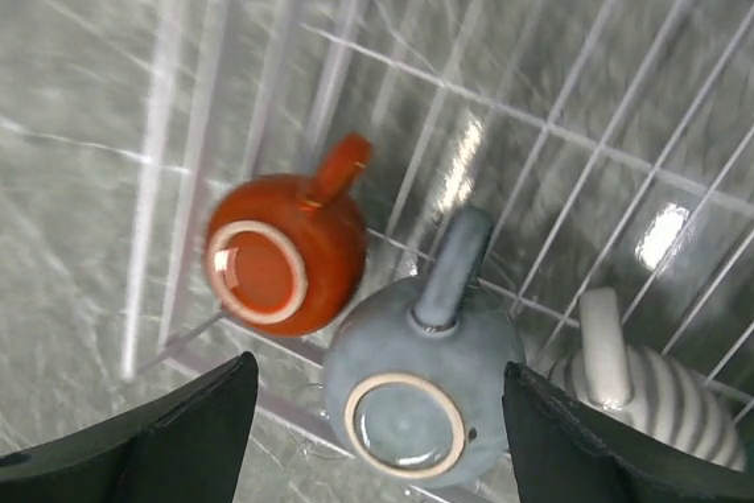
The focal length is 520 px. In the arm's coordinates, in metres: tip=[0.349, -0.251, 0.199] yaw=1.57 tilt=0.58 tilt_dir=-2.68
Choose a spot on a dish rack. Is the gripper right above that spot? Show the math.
Dish rack: pixel (343, 29)
Where the gripper would land: (433, 296)
Error right in the picture ~ -0.081 m
Error up in the picture ~ 0.113 m
Picture right, in the arm's axes = (cos(yaw), sin(yaw)) = (cos(1.57), sin(1.57)) = (0.001, 1.000)
Picture up, in the arm's axes = (-sin(yaw), cos(yaw)) = (-1.000, 0.001)
Move = error right * picture right + error up * picture up = -0.081 * (0.001, 1.000) + 0.113 * (-1.000, 0.001) = (-0.113, -0.081) m
Goal = tip + move = (0.349, -0.251) + (-0.113, -0.081) = (0.236, -0.332) m
Distance to move = sqrt((-0.113)**2 + (-0.081)**2) = 0.139 m
Lined up (within 0.02 m)? 0.139 >= 0.02, so no
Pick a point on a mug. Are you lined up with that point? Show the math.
Mug: pixel (285, 239)
Where the gripper would land: (433, 296)
Error right in the picture ~ -0.071 m
Error up in the picture ~ 0.016 m
Picture right, in the arm's axes = (cos(yaw), sin(yaw)) = (cos(1.57), sin(1.57)) = (0.001, 1.000)
Picture up, in the arm's axes = (-sin(yaw), cos(yaw)) = (-1.000, 0.001)
Move = error right * picture right + error up * picture up = -0.071 * (0.001, 1.000) + 0.016 * (-1.000, 0.001) = (-0.016, -0.071) m
Goal = tip + move = (0.349, -0.251) + (-0.016, -0.071) = (0.333, -0.322) m
Distance to move = sqrt((-0.016)**2 + (-0.071)**2) = 0.073 m
Lined up (within 0.02 m)? 0.073 >= 0.02, so no
